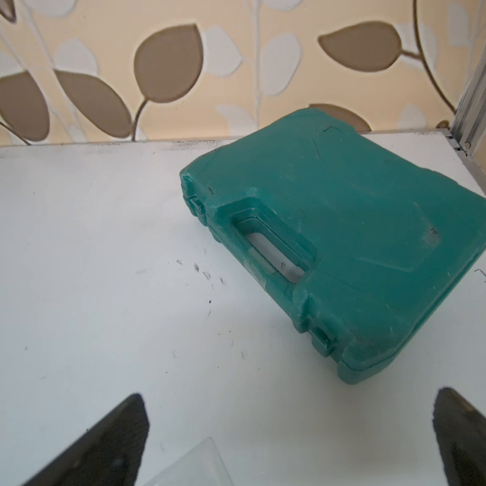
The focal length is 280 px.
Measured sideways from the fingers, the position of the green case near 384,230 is 7.7 cm to the right.
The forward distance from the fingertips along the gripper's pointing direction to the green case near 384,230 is 14.7 cm.
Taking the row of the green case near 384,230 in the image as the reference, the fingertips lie below it.
